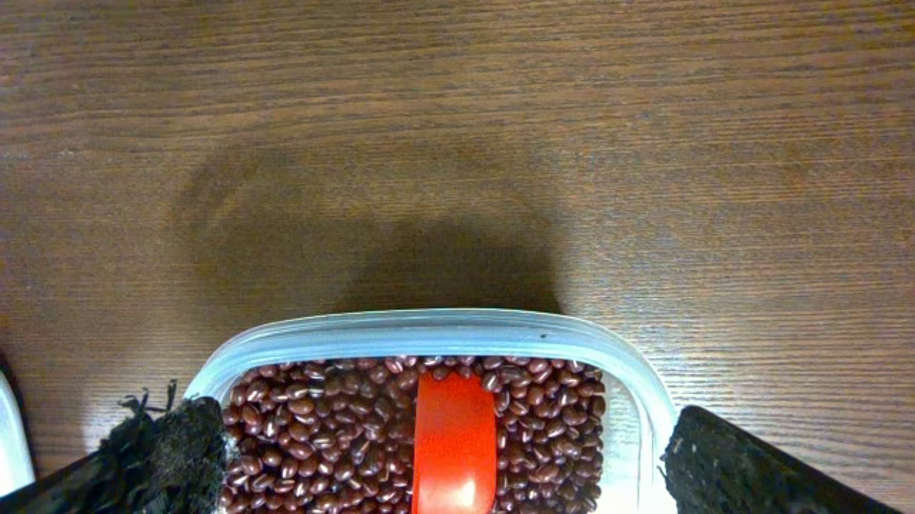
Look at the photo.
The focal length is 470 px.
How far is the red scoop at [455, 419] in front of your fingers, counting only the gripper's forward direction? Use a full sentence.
Projected onto the approach axis, the distance from the fingertips to the red scoop at [455, 419] comes to 5.1 cm.

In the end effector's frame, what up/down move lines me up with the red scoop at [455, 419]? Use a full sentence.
For the arm to point straight at the red scoop at [455, 419], its up/down shift in the gripper frame is 4.8 cm down.

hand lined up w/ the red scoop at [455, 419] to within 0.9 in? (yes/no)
no

